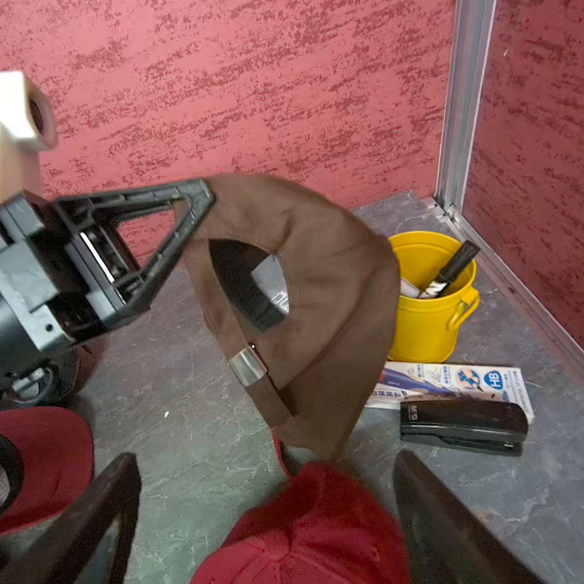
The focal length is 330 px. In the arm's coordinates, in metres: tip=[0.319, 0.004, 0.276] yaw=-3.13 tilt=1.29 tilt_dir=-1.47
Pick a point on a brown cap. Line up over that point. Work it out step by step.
Brown cap: at (333, 263)
Where the gripper would land: (342, 570)
Offset right in the image ≈ 0.028 m (measured parallel to the ground, though from here the point appears left of the landing spot)
Offset up in the image ≈ 0.124 m
Image right, in the arm's axes = (cos(yaw), sin(yaw)) = (cos(-3.13), sin(-3.13)) = (-1.000, -0.012)
Image up, in the arm's axes = (-sin(yaw), cos(yaw)) = (0.012, -1.000)
Move = offset right × image right + offset up × image up = 0.028 × (-1.000, -0.012) + 0.124 × (0.012, -1.000) = (-0.027, -0.124) m
New position = tip + move = (0.319, 0.004) + (-0.027, -0.124) = (0.292, -0.120) m
Length of the move = √((-0.027)² + (-0.124)²) = 0.127 m
Lined up to begin with (within 0.02 m)? 0.127 ≥ 0.02, so no
